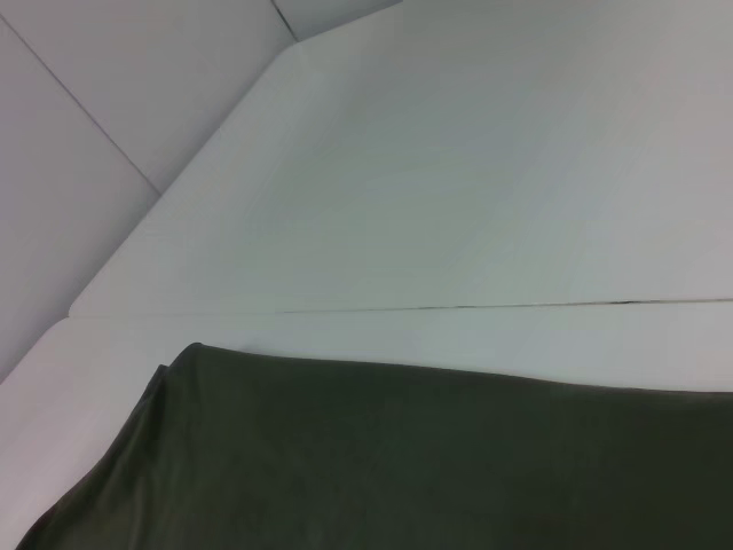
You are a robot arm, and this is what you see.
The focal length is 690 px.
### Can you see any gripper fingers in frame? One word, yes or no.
No

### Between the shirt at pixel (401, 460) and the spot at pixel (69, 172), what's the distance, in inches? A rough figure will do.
Somewhere around 27 in.

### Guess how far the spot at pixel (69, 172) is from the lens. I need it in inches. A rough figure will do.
The depth is 36 in.

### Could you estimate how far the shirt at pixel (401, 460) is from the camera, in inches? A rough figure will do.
It's about 16 in away.

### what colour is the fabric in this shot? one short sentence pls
The fabric is dark green.

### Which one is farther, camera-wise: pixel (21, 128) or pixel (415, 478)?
pixel (21, 128)

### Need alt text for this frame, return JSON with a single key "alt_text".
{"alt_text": "Dark green fabric lying on a plain white surface with a thin seam running across it."}

